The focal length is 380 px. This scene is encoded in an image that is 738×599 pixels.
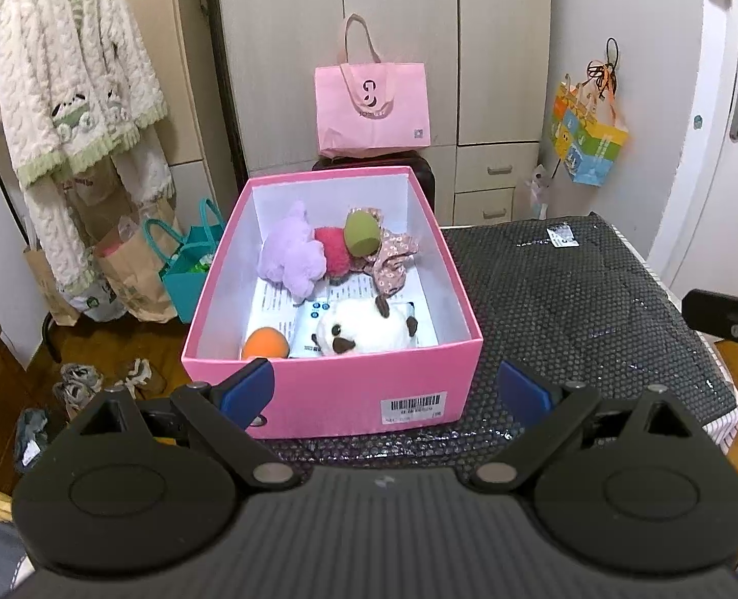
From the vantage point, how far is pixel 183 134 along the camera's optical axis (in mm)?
1106

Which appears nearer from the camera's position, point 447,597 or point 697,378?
point 447,597

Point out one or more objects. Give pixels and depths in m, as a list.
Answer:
- orange ball (266, 344): 0.341 m
- white plush (362, 334): 0.291 m
- purple plush (294, 258): 0.395 m
- red pompom (334, 255): 0.415 m
- pink box (327, 393): 0.258 m
- green ball (361, 235): 0.403 m

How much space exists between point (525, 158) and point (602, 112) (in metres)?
0.491

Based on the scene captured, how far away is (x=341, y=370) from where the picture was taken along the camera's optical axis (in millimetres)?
241

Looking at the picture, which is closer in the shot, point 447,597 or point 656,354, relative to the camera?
point 447,597

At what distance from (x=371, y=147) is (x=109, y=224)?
103.8 cm

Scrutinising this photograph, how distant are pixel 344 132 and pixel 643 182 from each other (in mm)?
818

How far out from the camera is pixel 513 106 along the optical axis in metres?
1.123

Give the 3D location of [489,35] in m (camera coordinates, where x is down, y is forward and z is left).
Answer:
(-0.829, 0.945, -0.379)

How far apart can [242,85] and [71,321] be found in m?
1.074

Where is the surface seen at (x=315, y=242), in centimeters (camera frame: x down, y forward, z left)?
(-6.1, 40.1, 5.7)

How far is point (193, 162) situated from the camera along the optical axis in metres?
1.181

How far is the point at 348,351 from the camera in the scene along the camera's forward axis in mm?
292

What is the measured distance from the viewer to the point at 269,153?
1109mm

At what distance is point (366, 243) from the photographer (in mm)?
407

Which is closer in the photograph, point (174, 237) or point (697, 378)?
point (697, 378)

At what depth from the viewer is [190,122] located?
1.083m
